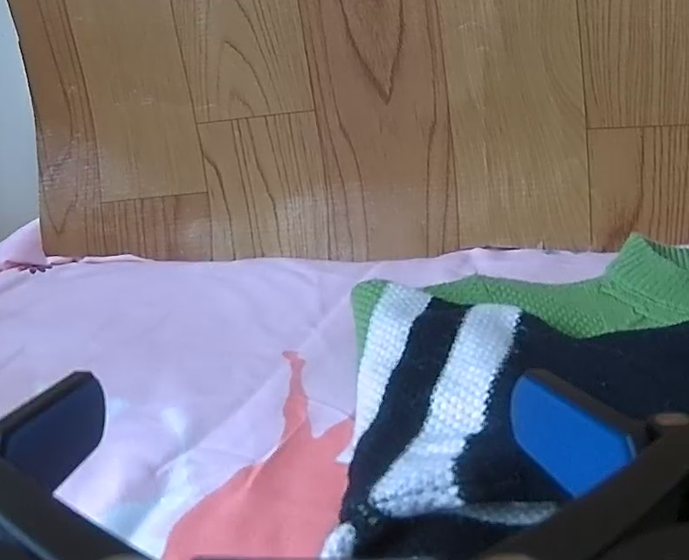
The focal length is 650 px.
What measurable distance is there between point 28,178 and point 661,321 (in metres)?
0.457

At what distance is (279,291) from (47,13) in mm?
263

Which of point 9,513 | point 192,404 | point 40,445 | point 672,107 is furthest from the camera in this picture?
point 672,107

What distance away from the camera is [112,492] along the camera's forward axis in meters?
0.227

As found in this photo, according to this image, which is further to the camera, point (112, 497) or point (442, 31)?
point (442, 31)

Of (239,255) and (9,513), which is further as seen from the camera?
(239,255)

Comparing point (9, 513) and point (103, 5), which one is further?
point (103, 5)

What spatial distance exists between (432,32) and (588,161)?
123mm

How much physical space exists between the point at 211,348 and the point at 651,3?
318 mm

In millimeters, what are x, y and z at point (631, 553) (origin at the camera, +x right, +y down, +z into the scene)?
(29, 28, 59)

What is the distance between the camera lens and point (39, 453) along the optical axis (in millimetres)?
102

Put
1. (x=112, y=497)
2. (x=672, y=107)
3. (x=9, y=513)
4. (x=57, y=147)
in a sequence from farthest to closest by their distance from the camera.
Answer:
(x=57, y=147), (x=672, y=107), (x=112, y=497), (x=9, y=513)

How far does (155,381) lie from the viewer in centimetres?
30.7

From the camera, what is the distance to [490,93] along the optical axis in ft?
1.248

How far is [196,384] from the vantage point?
0.985ft

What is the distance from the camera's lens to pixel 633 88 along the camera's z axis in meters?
0.357

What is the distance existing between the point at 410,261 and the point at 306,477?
0.703 ft

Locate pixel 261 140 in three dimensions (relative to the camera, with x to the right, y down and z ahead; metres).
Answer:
(-0.054, -0.092, 0.426)

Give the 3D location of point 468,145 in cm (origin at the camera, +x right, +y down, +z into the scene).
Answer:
(7.7, -8.2, 39.7)

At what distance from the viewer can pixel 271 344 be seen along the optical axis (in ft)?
1.089

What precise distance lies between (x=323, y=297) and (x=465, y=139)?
130 millimetres

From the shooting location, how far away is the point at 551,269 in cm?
37.3

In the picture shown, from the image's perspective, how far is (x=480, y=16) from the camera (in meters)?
0.362
